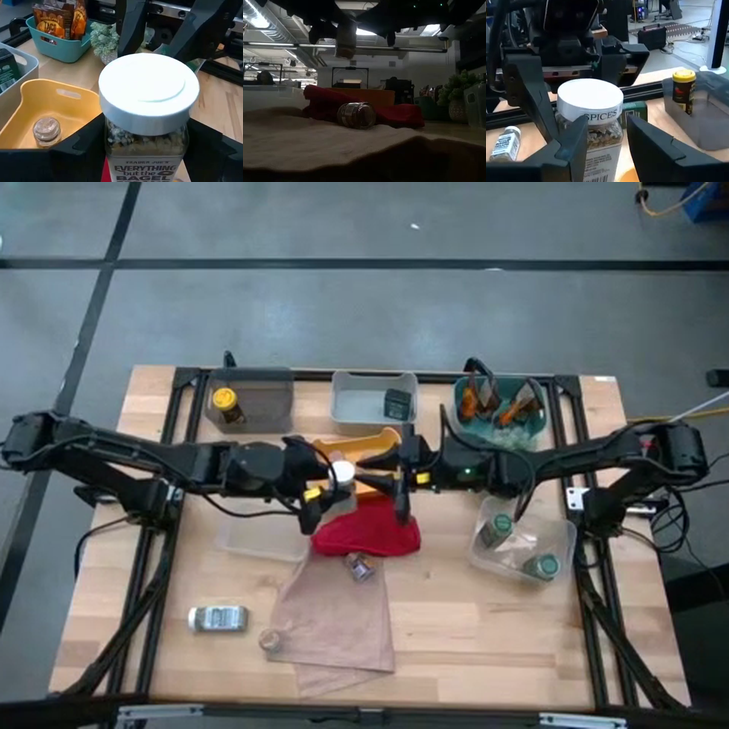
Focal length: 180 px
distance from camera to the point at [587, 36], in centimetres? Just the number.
18.1
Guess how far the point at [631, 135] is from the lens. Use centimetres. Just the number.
9.8
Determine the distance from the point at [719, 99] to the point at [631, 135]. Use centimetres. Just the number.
50.6
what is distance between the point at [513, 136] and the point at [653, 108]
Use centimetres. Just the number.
38.3
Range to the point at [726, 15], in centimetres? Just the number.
240.9
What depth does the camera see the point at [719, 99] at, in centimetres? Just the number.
51.7
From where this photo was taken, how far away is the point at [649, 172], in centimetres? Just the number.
7.8
